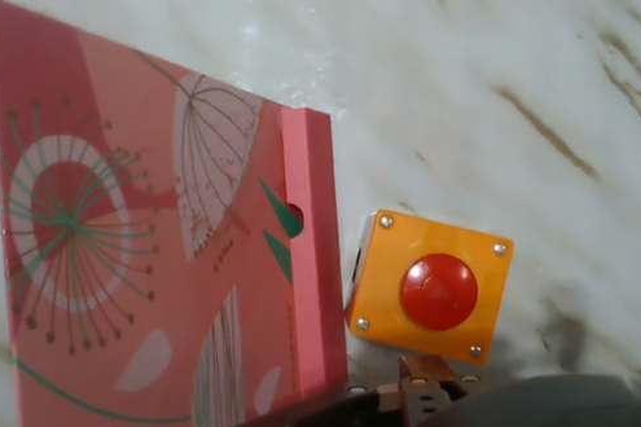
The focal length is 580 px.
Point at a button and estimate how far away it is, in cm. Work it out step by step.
Position in the image: (440, 290)
Edge pixels: (422, 326), (456, 258)
Size in pixels = √((456 − 422)² + (326 − 258)²) = 76 px
True size ≈ 4.0 cm
Distance from the camera = focal length × true size ÷ size in pixels = 580 × 4.0 ÷ 76 = 30.5 cm
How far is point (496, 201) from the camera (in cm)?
38.6
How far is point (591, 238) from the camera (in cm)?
38.8
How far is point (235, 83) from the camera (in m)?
0.381
